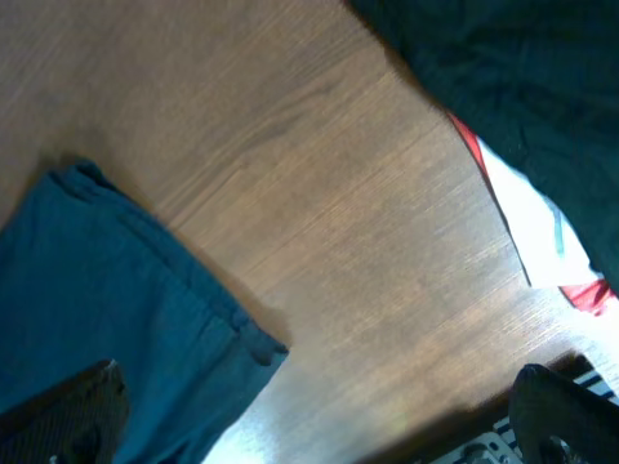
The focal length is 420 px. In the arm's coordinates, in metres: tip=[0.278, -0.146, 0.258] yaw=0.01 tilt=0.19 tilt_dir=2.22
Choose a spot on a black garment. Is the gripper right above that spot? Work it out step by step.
Black garment: pixel (587, 84)
Going straight down, the gripper lands at: (357, 185)
Gap right in the image ~ 0.159 m
Gap up in the image ~ 0.078 m
Image right, in the arm's axes = (cos(yaw), sin(yaw)) = (cos(0.01), sin(0.01)) = (1.000, 0.010)
Image up, in the arm's axes = (-sin(yaw), cos(yaw)) = (-0.010, 1.000)
Move = gap right * image right + gap up * image up = 0.159 * (1.000, 0.010) + 0.078 * (-0.010, 1.000) = (0.158, 0.080) m
Target = tip + move = (0.278, -0.146) + (0.158, 0.080) = (0.436, -0.066) m
Distance to move = sqrt(0.158**2 + 0.080**2) = 0.177 m
Lined up (within 0.02 m)? 0.177 >= 0.02, so no
